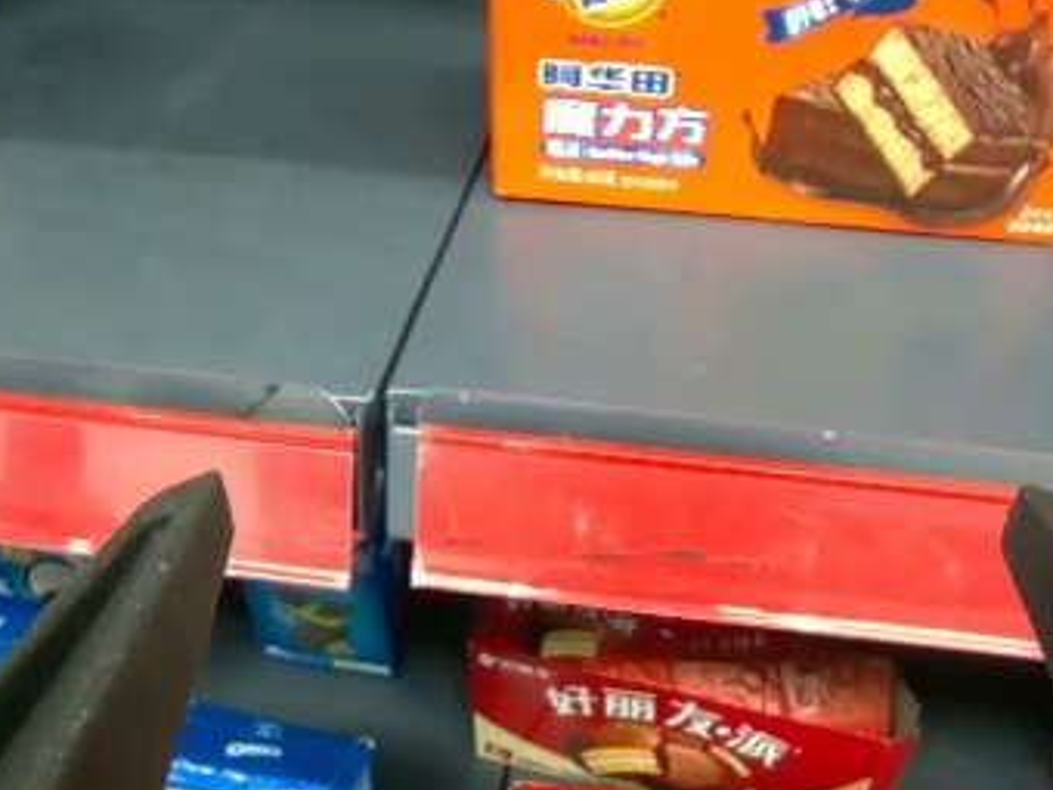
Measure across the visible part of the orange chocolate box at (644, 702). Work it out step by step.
True size ≈ 22.4 cm
Opposite edges: (472, 681), (914, 736)
Size in the image = √((914 − 472)² + (736 − 681)²) = 445 px
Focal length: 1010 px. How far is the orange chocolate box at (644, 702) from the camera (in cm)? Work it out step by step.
Depth = focal length × true size / size in the image = 1010 × 22.4 / 445 = 50.8 cm
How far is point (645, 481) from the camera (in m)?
0.21
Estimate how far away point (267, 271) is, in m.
0.26
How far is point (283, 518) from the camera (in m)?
0.23
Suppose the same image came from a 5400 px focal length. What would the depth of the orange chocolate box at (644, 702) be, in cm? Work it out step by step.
Depth = focal length × true size / size in the image = 5400 × 22.4 / 445 = 271.8 cm
